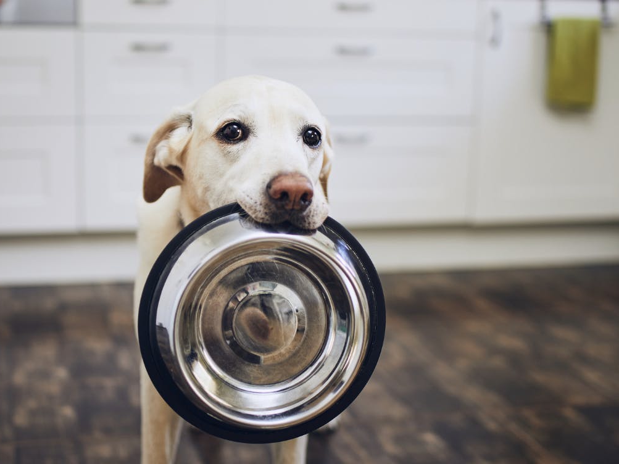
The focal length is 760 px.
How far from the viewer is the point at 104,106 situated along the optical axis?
251 cm

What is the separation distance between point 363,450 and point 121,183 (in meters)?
1.44

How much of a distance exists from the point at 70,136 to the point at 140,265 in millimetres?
1483

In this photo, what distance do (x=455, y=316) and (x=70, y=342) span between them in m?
1.13

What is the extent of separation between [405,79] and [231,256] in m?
1.89

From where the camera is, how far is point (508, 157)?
112 inches

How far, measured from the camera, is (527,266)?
2969 millimetres

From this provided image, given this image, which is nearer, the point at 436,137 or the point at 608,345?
the point at 608,345

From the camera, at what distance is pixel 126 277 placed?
268 centimetres

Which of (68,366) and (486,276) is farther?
(486,276)

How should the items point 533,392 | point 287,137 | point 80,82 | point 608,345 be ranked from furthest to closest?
point 80,82
point 608,345
point 533,392
point 287,137

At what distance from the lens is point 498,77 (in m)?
2.77

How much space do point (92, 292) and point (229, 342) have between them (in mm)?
1623

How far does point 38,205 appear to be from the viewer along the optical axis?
2.52 m

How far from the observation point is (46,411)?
160cm

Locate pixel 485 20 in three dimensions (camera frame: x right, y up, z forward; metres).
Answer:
(0.63, 0.76, 2.73)

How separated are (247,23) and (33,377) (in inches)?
54.3

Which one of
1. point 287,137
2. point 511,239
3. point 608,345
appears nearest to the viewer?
point 287,137

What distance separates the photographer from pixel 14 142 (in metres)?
2.47

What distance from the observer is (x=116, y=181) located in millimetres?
2560

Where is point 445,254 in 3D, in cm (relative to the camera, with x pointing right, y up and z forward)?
(52, -9, 292)

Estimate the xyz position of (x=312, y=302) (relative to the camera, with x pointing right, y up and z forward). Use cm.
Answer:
(0, -10, 103)

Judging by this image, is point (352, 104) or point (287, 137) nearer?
point (287, 137)
